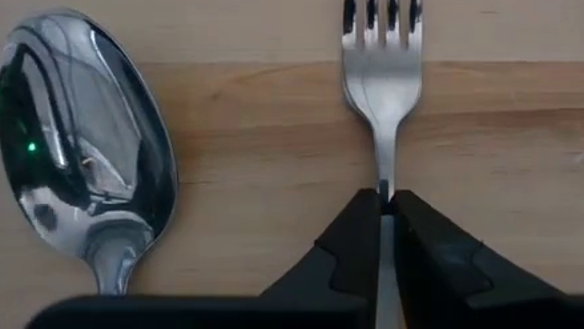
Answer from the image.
please estimate depth for the spoon
No need to be exact. Tell me briefly. Answer: Around 10 centimetres.
What does the spoon measure lengthwise? No need to be exact. Answer in a sentence. Answer: I'd put the spoon at 6 centimetres.
Teleop here, how wide is the spoon so I can set the jaws? No need to be exact. Tell me briefly. Answer: About 4 centimetres across.
Tell me the distance from the camera to the fork. No need to be exact. Tell me briefly. Answer: Approximately 11 centimetres.
